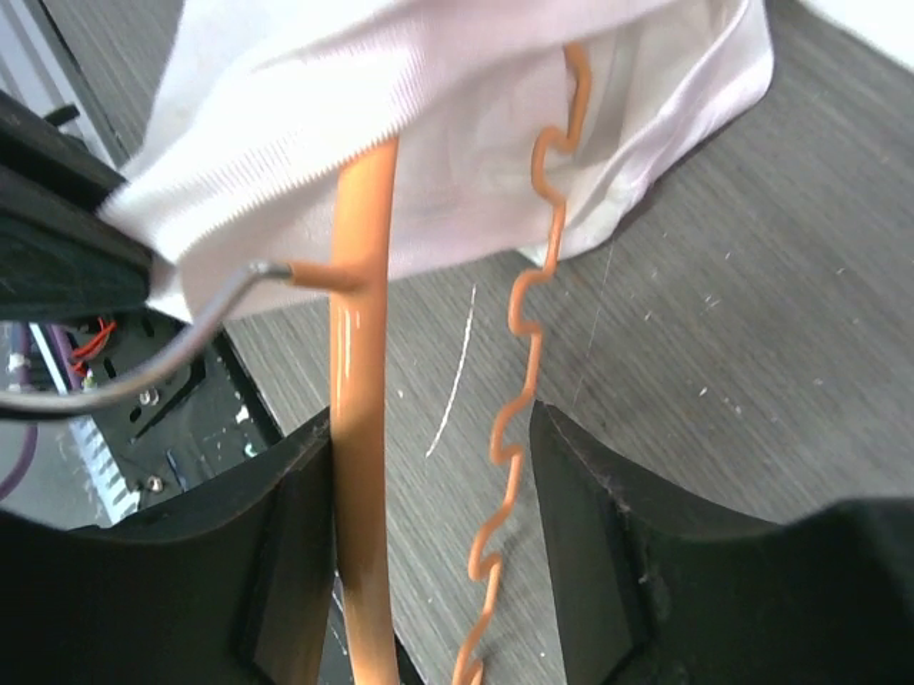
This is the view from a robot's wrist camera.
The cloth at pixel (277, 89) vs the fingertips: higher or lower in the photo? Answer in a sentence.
The cloth at pixel (277, 89) is higher in the photo.
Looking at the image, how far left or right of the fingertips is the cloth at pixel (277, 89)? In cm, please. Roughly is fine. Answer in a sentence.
For the fingers to line up with the cloth at pixel (277, 89), the hand should shift 3 centimeters to the left.
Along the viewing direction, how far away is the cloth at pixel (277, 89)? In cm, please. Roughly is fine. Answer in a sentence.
The camera depth at the cloth at pixel (277, 89) is 10 centimeters.
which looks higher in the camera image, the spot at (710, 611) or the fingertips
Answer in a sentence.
In the camera image, the fingertips appear higher than the spot at (710, 611).
